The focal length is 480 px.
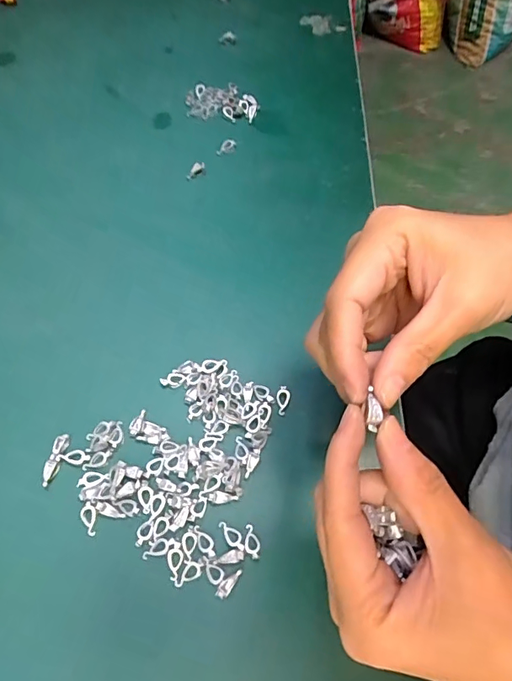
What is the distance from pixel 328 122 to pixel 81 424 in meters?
0.333

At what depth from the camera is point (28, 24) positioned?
494 mm

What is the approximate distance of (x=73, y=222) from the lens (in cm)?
37.6

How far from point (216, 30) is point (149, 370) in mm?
381

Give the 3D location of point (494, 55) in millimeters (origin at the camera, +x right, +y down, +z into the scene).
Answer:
(865, -1033, 1756)

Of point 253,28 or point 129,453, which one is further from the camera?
point 253,28

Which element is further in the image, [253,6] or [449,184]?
[449,184]

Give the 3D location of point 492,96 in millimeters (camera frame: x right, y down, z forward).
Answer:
(812, -841, 1666)

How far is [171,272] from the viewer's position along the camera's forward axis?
1.179 feet

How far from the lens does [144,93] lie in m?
0.448

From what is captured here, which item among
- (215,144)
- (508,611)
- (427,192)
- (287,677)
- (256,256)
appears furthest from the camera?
(427,192)

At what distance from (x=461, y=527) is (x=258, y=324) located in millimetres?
195

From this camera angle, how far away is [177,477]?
281 mm

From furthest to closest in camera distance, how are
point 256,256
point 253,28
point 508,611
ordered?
1. point 253,28
2. point 256,256
3. point 508,611

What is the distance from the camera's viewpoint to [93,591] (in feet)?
0.855

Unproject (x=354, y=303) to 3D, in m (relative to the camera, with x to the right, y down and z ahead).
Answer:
(0.038, -0.014, 0.186)

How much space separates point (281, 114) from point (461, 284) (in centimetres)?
31.3

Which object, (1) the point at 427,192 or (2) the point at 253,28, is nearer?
(2) the point at 253,28

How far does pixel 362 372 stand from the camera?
0.600 ft

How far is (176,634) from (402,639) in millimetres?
146

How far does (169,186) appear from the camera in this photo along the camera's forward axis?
0.396 meters

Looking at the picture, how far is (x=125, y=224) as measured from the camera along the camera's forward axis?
37.8cm
